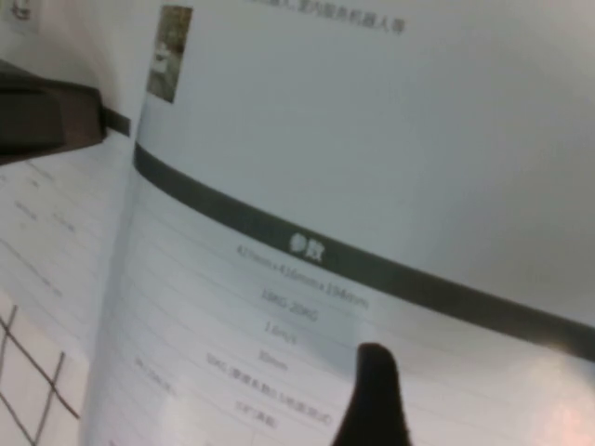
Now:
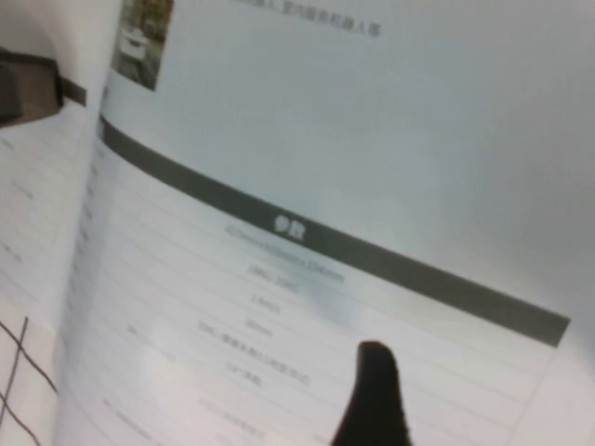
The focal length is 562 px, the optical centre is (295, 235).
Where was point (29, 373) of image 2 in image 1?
[61, 417]
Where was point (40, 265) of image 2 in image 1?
[78, 299]
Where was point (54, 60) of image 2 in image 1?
[97, 89]
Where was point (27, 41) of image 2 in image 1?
[70, 74]
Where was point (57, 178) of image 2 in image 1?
[98, 209]
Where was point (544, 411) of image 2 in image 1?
out of view
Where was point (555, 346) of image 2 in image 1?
out of view
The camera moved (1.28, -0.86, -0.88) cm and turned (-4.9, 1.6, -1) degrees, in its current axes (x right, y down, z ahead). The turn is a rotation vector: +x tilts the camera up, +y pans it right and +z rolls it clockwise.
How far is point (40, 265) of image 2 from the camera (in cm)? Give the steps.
Same point in image 1: (78, 299)
Lens distortion: small
Corrected for the turn = (78, 299) rotated by (4.9, -1.6, 1) degrees = (60, 247)
Parallax in x = 60 - 40 = 20 px
Pixels from centre = 60 - 295 = -235 px
Depth = (focal length × move right - pixels from centre × move ahead) / parallax = (562 × 1.28 - (-235) × (-0.88)) / 20 = (719.36 - 206.8) / 20 = 512.56 / 20 = 25.6 cm
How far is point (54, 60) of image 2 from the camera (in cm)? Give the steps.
Same point in image 1: (97, 89)
Lens distortion: small
Corrected for the turn = (97, 89) rotated by (4.9, -1.6, 1) degrees = (77, 31)
Parallax in y = 31 - 60 = -29 px
Pixels from centre = 31 - 235 = -204 px
Depth = (focal length × move down - pixels from centre × move ahead) / parallax = (562 × (-0.86) - (-204) × (-0.88)) / (-29) = (-483.32 - 179.52) / (-29) = -662.84 / (-29) = 22.9 cm
